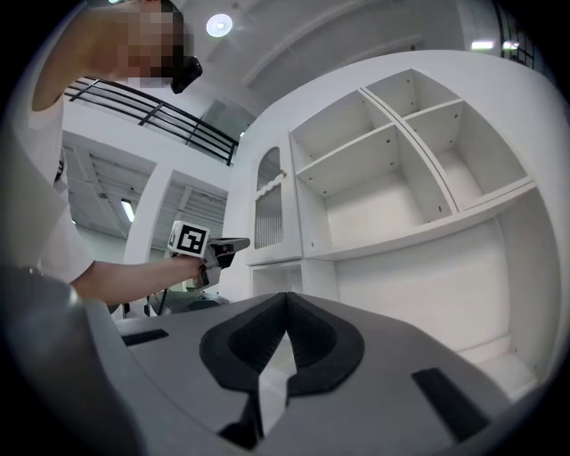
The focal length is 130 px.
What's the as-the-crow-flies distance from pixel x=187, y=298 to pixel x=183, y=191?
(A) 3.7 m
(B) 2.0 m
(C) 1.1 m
(B) 2.0 m
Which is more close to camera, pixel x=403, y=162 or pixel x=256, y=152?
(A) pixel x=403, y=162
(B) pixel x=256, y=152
(A) pixel x=403, y=162
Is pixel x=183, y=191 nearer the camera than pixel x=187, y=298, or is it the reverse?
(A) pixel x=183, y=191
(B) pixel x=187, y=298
(B) pixel x=187, y=298
